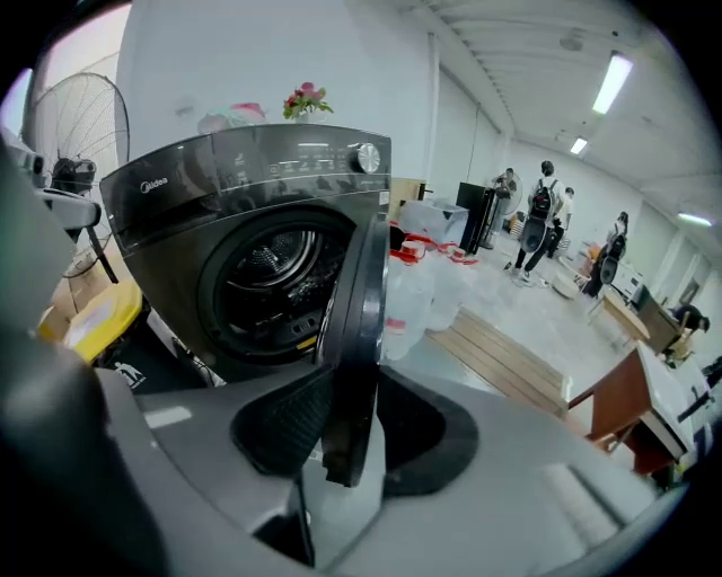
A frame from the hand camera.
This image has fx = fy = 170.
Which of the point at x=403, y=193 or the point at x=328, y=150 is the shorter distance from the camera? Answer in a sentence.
Comparing the point at x=403, y=193 and the point at x=328, y=150, the smaller distance from the camera belongs to the point at x=328, y=150.
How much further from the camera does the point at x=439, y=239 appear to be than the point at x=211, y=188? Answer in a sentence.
The offset in depth of the point at x=439, y=239 relative to the point at x=211, y=188 is 1.09 metres.
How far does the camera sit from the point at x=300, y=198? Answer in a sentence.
The estimated depth of the point at x=300, y=198 from the camera is 0.28 metres.
